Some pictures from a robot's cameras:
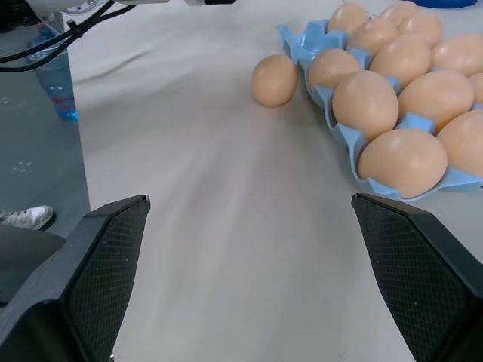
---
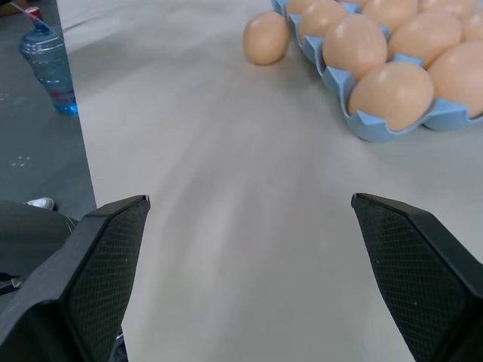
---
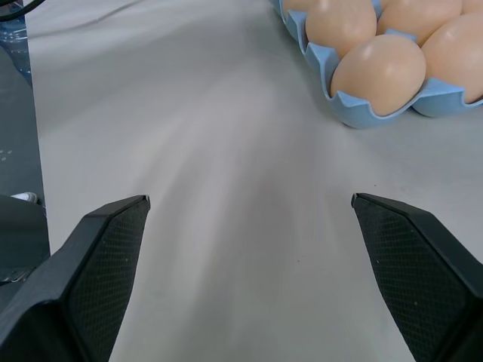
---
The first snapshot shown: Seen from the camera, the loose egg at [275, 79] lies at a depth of 24.8 centimetres.
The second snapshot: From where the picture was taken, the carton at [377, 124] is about 17.6 centimetres away.
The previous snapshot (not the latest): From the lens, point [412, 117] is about 17.2 centimetres away.
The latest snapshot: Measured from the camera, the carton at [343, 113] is 16.4 centimetres away.
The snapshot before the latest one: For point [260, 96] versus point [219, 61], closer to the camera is point [260, 96].
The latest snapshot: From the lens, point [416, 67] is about 14.5 centimetres away.
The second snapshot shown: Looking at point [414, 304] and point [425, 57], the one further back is point [425, 57].
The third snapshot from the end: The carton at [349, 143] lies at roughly 19.3 centimetres from the camera.
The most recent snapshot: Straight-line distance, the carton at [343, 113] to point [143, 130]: 12.1 centimetres.
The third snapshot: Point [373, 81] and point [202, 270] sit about 12.2 centimetres from each other.
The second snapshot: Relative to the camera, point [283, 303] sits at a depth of 13.2 centimetres.
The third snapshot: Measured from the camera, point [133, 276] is 8.8 centimetres away.
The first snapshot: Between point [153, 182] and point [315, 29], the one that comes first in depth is point [153, 182].
